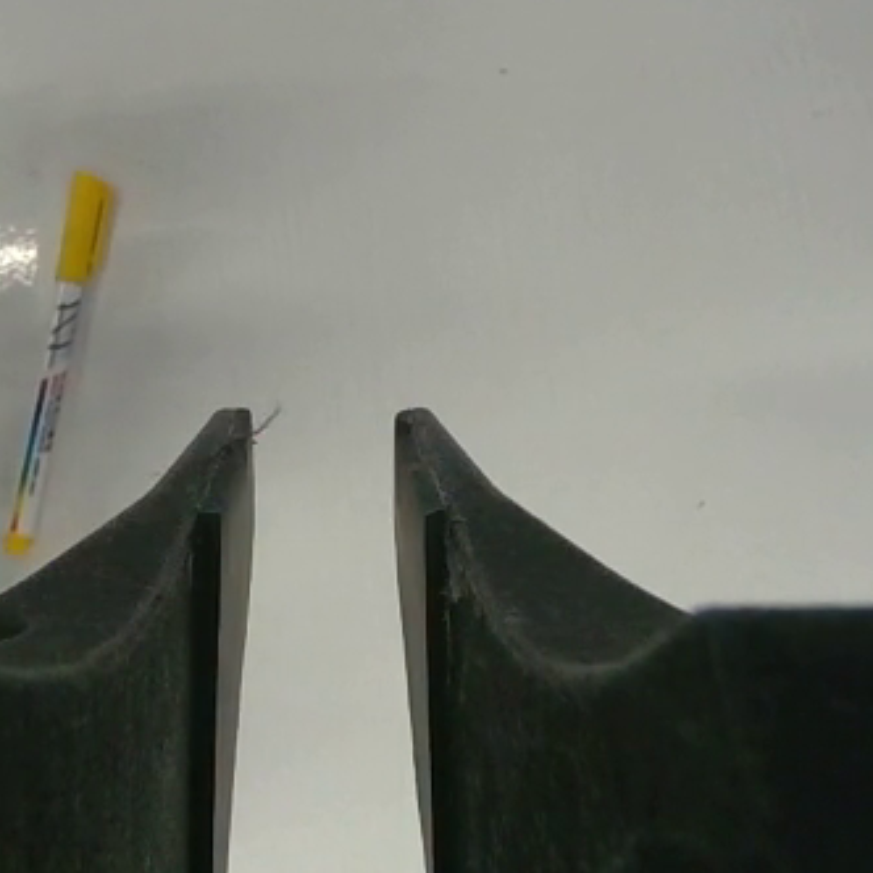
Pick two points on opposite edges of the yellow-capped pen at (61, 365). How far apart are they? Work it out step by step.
True size ≈ 13.8 cm
Opposite edges: (27, 551), (96, 178)
Size in pixels = √((96 − 27)² + (551 − 178)²) = 379 px
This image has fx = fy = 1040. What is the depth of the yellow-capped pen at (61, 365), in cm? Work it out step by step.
Distance = focal length × true size / size in pixels = 1040 × 13.8 / 379 = 37.9 cm
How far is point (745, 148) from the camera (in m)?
0.350
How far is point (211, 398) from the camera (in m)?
0.370
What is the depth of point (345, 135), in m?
0.375
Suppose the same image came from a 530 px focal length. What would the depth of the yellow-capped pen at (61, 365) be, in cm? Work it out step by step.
Distance = focal length × true size / size in pixels = 530 × 13.8 / 379 = 19.3 cm
